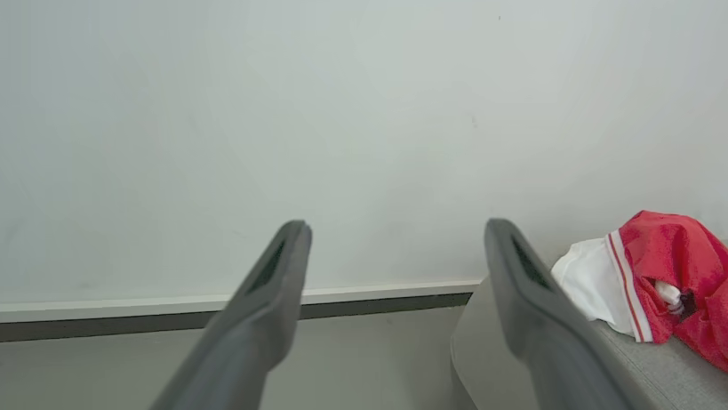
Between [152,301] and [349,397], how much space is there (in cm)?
34.6

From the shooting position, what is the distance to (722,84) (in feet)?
2.84

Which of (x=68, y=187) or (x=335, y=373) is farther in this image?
(x=335, y=373)

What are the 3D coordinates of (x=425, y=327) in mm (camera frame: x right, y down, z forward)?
(128, 253, 892)

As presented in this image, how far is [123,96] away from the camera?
0.52 metres

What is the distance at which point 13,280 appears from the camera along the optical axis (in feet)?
1.96

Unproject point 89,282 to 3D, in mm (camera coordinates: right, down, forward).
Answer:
(-393, 111, 637)

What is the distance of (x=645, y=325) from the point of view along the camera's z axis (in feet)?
1.49

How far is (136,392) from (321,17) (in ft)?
1.90

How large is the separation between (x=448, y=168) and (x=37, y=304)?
2.151ft

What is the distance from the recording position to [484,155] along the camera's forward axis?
762 millimetres

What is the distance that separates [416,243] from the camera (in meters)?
0.82

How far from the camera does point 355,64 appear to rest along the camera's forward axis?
1.951 ft

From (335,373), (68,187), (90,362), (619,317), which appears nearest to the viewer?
(619,317)

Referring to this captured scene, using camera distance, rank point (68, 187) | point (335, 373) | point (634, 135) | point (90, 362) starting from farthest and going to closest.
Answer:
point (634, 135)
point (335, 373)
point (90, 362)
point (68, 187)

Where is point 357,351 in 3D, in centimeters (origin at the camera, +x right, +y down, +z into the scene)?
(-1.0, 26.7, 79.6)

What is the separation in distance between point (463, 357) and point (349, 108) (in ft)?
1.34

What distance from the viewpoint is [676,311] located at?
1.557 ft

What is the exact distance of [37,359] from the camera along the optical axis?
62.9 cm

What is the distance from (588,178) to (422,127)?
1.461 feet

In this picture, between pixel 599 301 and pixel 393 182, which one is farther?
pixel 393 182

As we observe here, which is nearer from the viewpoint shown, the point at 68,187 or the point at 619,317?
the point at 619,317

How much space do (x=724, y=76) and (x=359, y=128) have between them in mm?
814
